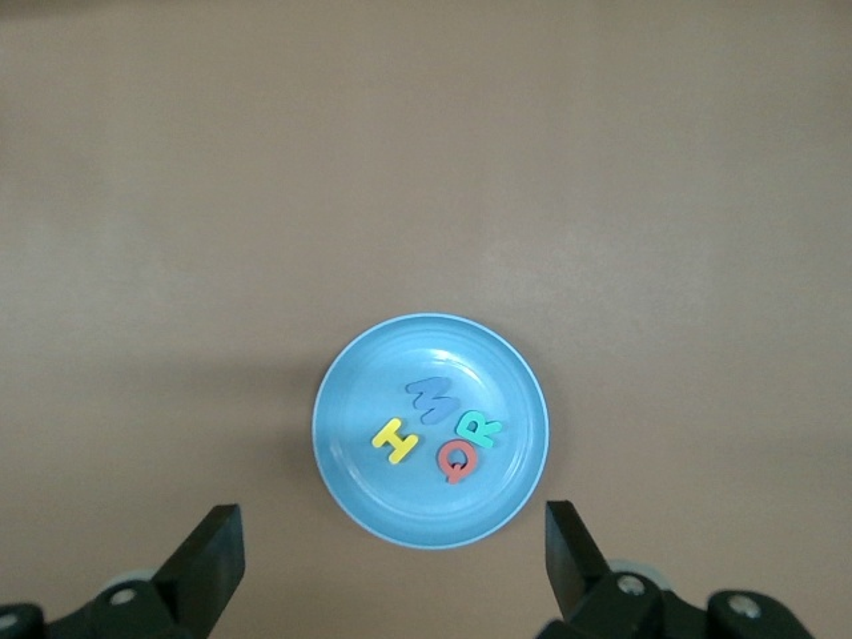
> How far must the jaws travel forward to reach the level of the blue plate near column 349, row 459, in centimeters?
27.7
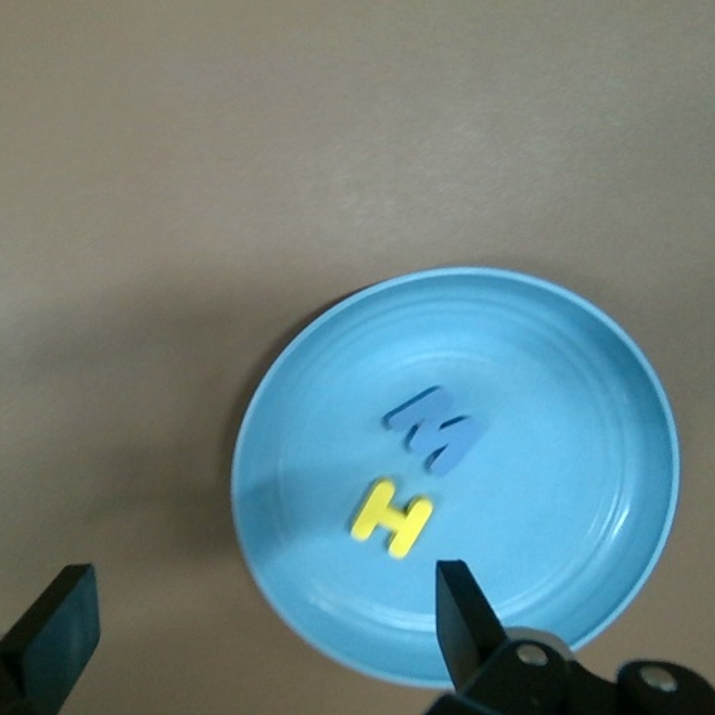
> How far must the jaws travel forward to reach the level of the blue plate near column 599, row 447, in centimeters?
10.5
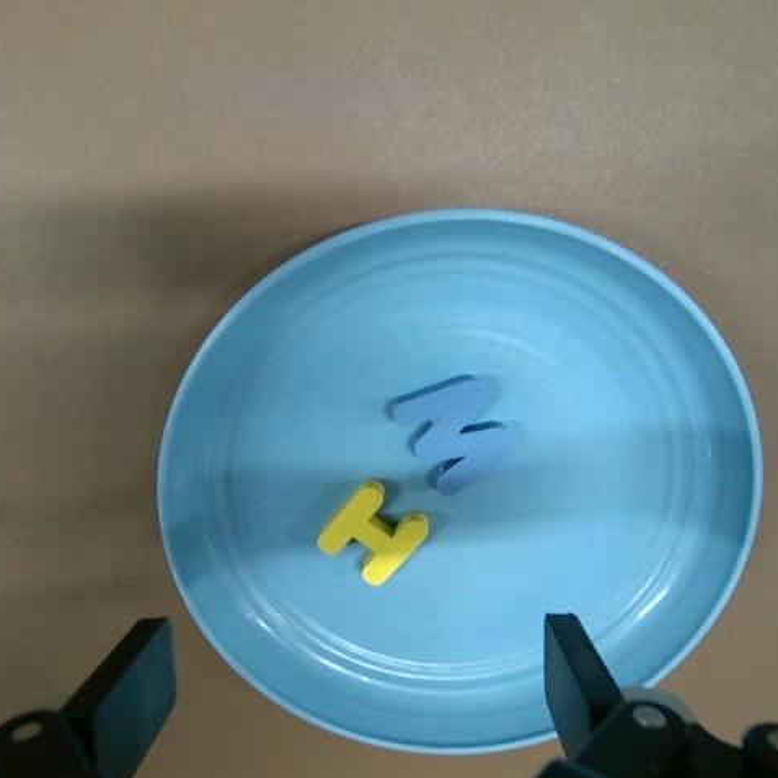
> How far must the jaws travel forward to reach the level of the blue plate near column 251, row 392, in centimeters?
5.3
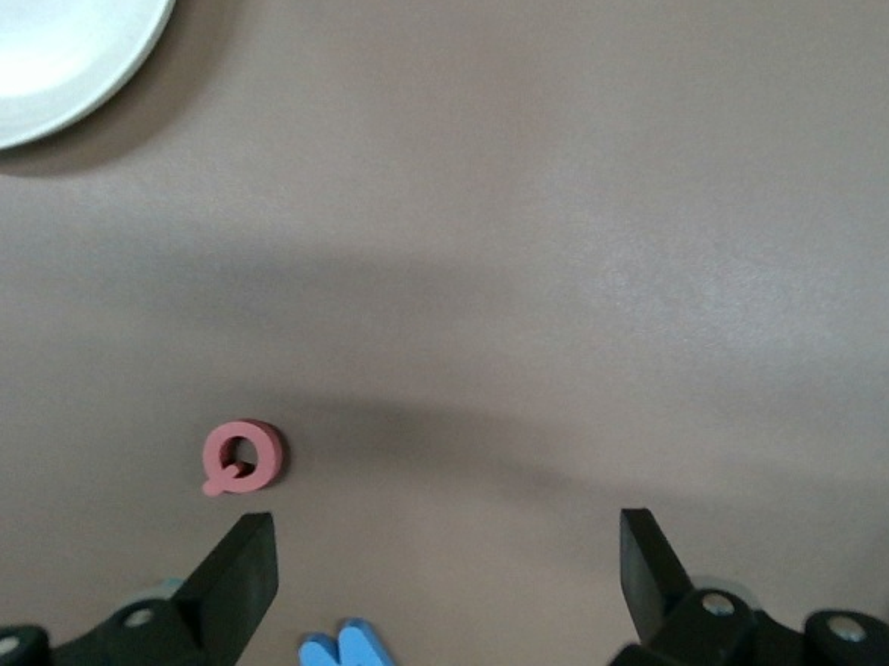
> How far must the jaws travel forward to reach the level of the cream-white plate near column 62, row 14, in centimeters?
11.4
